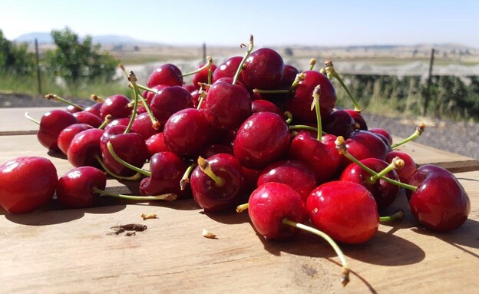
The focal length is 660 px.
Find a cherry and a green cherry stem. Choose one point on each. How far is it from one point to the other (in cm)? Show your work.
Cherry: at (344, 211), depth ≈ 25.7 cm
Green cherry stem: at (136, 197), depth ≈ 26.8 cm
Gap in the image plane ≈ 8.2 cm
Depth gap = 26.8 - 25.7 = 1.1 cm
Total distance = √(gap in the image plane² + depth gap²) = √(8.2² + 1.1²) = 8.3 cm
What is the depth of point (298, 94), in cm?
27.2
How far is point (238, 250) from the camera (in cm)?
25.6
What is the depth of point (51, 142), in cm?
29.2
